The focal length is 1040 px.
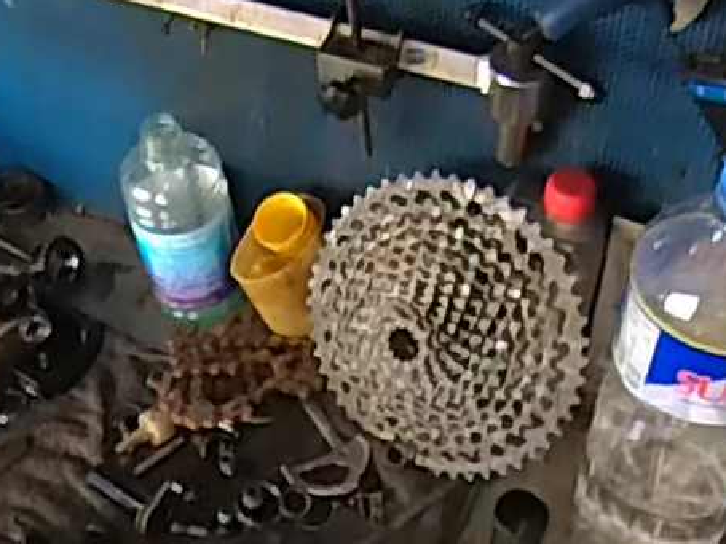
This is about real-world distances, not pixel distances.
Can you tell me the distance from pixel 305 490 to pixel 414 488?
0.238 ft

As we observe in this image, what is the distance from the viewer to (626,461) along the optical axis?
2.202 ft

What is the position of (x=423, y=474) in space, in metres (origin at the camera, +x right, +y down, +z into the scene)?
(0.040, 0.136, 0.703)

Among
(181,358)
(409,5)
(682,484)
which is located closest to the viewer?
(409,5)

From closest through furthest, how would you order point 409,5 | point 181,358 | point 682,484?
point 409,5 → point 682,484 → point 181,358

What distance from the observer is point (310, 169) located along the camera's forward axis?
751mm

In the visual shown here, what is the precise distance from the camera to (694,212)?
1.598 feet

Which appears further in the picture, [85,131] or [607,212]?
[85,131]

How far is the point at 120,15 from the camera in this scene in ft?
2.33

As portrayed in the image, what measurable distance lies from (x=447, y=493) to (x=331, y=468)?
3.11 inches

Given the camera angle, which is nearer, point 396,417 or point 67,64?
point 396,417

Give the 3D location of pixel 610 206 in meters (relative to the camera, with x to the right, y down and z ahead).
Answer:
(0.152, -0.040, 0.647)

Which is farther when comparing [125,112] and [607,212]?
[125,112]

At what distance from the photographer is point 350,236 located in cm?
69.8

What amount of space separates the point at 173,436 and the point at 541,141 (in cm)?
32.2

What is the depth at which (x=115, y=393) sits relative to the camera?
0.76 m

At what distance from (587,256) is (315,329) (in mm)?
198

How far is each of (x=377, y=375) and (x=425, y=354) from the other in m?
0.06

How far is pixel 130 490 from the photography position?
0.69 m

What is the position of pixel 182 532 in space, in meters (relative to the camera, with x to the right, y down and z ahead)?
(-0.117, 0.168, 0.672)

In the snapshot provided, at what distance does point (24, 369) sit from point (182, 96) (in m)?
0.23

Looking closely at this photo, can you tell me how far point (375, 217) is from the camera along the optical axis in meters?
0.68

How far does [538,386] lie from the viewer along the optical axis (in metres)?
0.65
